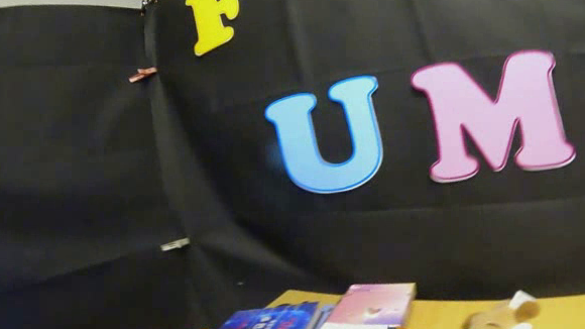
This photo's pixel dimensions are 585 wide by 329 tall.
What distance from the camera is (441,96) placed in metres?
0.737

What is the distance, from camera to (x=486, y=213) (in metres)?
0.710

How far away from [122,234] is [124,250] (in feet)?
0.220

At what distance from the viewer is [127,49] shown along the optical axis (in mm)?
1307

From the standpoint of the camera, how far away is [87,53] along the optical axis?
1.131 m

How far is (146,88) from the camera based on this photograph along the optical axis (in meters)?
1.353

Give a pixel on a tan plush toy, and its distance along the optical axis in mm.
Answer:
[494,328], 471 mm

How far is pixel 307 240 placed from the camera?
1.048m

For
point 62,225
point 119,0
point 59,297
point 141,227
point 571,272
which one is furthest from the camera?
point 119,0

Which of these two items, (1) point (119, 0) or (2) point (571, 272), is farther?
(1) point (119, 0)

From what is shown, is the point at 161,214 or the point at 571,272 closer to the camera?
the point at 571,272

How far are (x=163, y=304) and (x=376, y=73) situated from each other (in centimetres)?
113.4

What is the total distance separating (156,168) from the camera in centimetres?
127.7

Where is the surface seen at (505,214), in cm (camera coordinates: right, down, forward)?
(52.1, 12.6, 68.1)

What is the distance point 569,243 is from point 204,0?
1.499m

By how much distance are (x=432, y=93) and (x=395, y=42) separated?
0.179 metres

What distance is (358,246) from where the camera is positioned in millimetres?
939

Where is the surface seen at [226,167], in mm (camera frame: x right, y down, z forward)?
(-239, 7, 1185)
